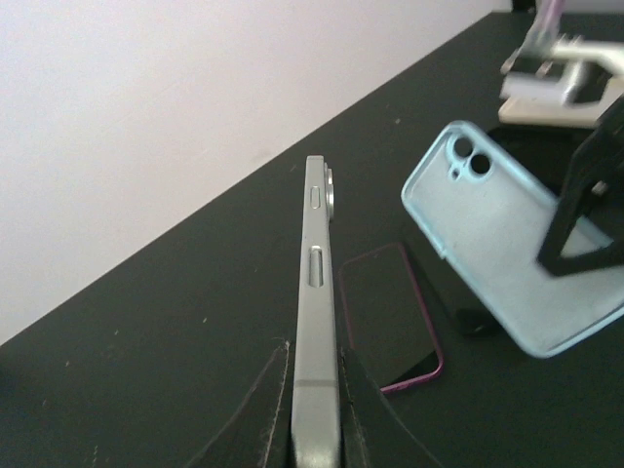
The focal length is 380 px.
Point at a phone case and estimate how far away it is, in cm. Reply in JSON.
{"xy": [484, 219], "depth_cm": 25.5}
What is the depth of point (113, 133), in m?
0.582
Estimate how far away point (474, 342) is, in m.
0.299
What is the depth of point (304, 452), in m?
0.060
